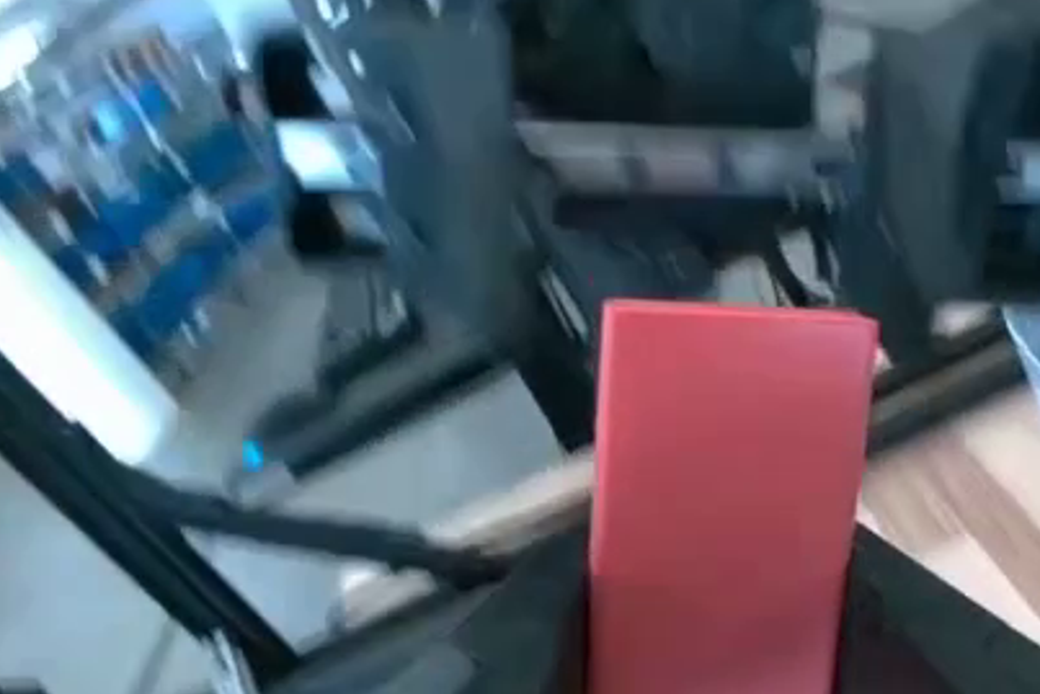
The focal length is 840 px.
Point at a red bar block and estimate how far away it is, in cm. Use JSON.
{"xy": [734, 383], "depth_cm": 8.9}
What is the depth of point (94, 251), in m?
4.48
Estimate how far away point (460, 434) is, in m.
2.86
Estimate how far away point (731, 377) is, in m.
0.09
